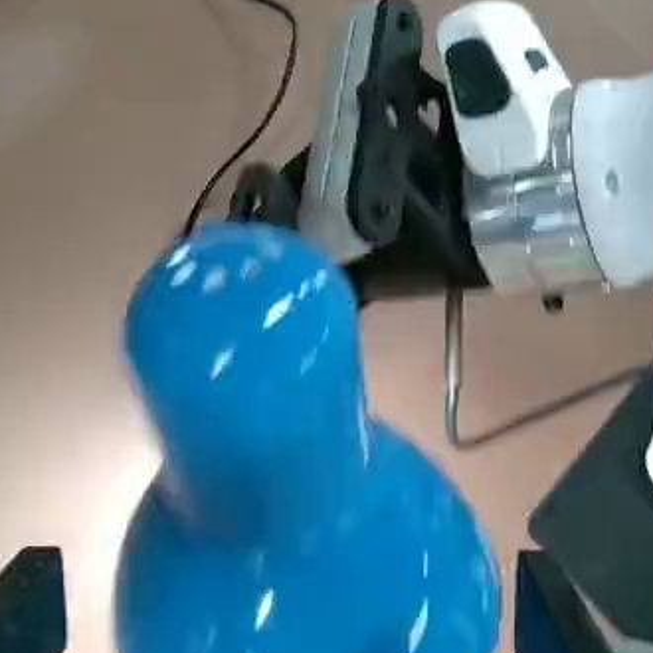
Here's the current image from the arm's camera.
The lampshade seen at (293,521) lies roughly 1.1 cm from the fingertips.
